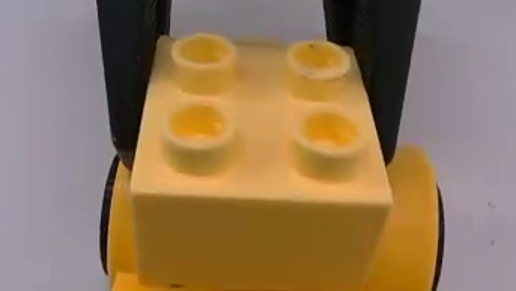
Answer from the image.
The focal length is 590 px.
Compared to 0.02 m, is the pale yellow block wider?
Yes
